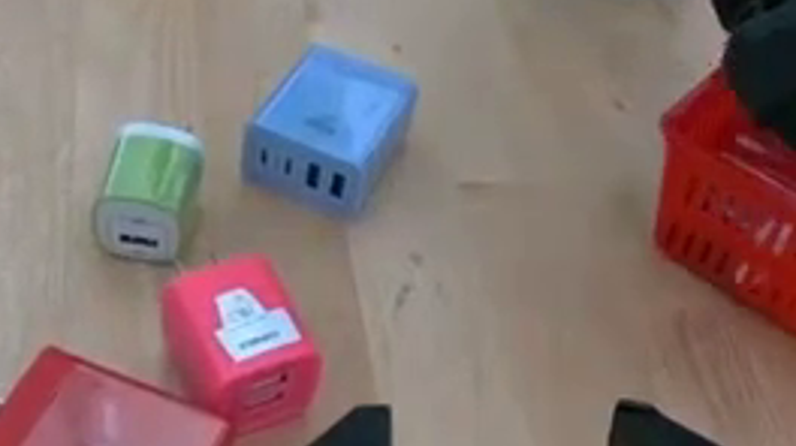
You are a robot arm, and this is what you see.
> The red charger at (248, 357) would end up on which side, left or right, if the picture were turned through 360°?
left
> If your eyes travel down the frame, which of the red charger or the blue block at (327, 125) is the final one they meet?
the red charger
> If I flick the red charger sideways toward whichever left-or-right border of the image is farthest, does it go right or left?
right
